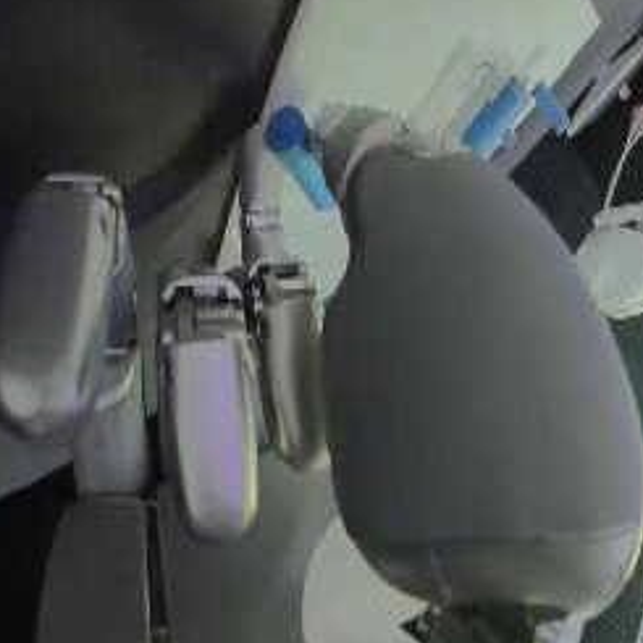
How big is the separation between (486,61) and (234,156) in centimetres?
13.4

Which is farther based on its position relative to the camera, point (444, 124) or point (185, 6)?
point (444, 124)

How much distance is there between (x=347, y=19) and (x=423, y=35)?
48mm

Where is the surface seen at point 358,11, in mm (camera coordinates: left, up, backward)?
(-12, 82, -98)

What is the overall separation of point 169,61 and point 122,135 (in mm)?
24

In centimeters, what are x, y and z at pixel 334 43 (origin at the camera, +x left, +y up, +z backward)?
(-0.4, 7.6, -10.4)

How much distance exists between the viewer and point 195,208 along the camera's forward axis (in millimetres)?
137

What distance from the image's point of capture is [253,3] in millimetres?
78

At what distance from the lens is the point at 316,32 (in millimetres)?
97

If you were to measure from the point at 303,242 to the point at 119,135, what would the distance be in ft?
0.493

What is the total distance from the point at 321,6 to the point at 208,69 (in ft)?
0.125

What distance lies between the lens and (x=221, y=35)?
0.081 m

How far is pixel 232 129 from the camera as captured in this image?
0.115 metres

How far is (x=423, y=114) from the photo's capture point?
6.94 inches

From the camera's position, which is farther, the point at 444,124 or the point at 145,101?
the point at 444,124

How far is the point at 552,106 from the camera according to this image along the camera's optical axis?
235 millimetres

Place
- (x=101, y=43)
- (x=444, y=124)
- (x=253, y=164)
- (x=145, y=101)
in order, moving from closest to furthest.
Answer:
(x=101, y=43), (x=145, y=101), (x=253, y=164), (x=444, y=124)

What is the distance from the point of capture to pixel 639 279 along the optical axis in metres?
0.304

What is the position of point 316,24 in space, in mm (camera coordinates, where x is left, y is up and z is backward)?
(2, 74, -94)

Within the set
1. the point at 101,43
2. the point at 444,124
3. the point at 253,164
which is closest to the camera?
the point at 101,43

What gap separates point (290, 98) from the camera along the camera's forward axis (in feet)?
0.379

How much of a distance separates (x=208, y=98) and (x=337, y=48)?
0.156 feet
